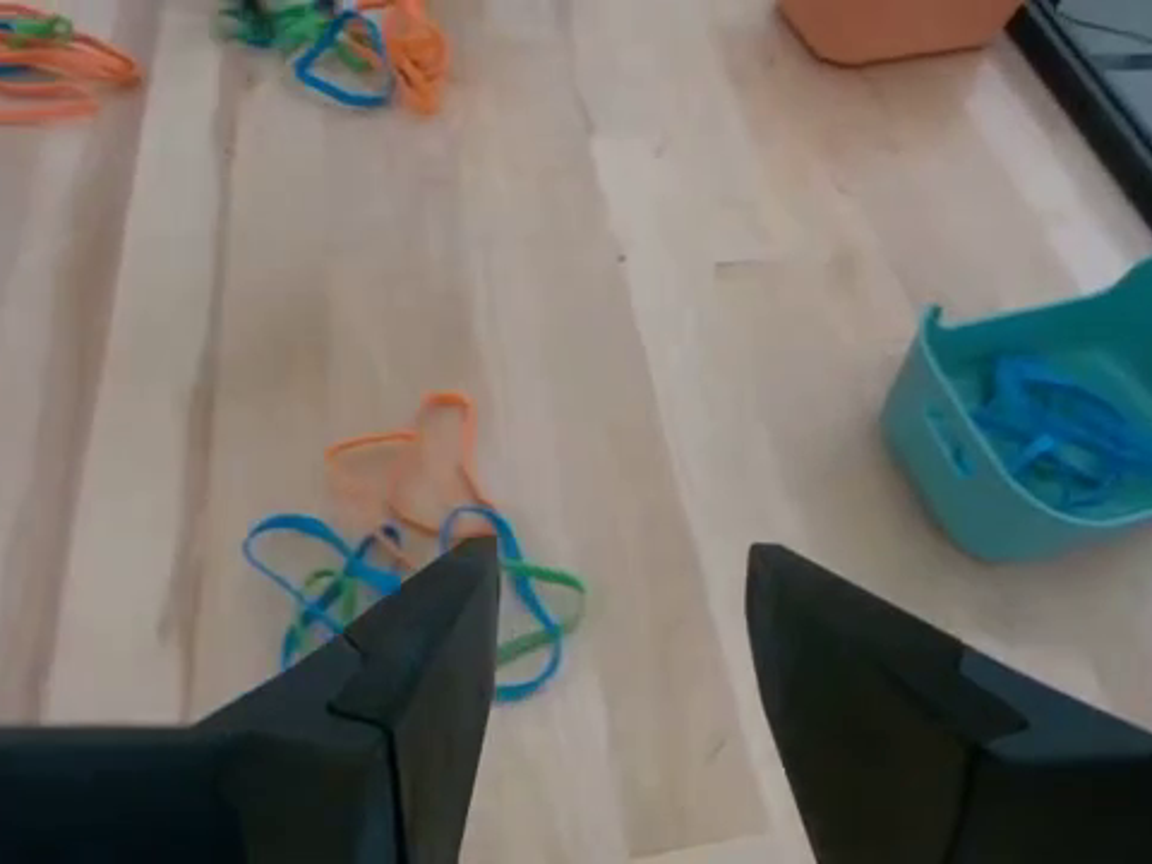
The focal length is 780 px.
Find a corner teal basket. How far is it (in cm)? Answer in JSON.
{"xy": [1122, 337], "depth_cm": 35.7}
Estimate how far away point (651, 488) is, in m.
0.32
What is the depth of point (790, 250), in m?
0.39
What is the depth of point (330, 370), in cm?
33.4
